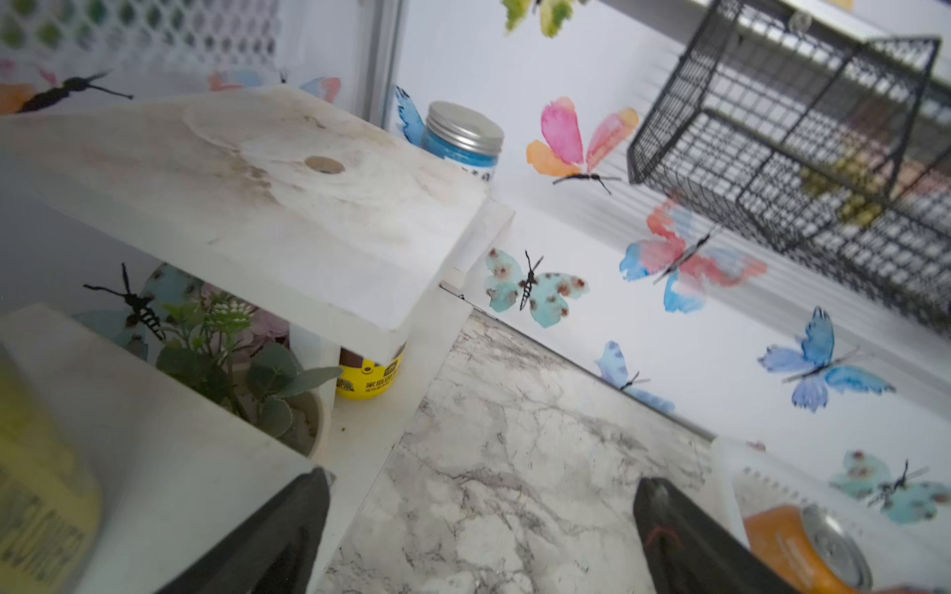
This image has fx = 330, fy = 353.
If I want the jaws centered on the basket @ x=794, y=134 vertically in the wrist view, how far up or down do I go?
up: 7.9 centimeters

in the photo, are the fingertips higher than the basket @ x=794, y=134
no

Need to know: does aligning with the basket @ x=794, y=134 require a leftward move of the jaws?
no

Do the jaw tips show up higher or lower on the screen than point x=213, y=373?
lower

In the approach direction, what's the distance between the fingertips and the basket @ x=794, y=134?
27.3 centimeters

